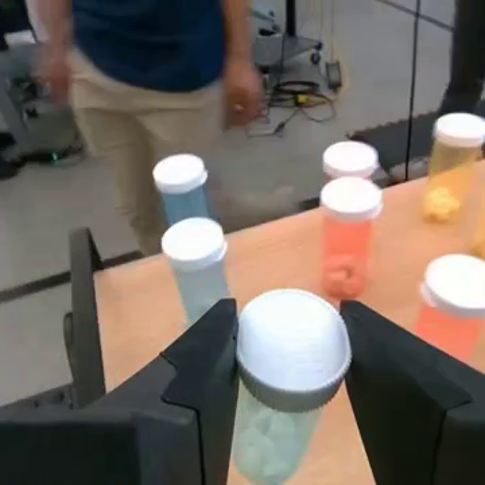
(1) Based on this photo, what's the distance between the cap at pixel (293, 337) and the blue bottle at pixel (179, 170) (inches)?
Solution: 6.1
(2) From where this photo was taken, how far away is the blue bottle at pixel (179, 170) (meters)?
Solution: 0.225
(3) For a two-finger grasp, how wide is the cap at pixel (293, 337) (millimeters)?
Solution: 23
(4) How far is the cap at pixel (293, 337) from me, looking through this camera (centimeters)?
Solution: 8.8
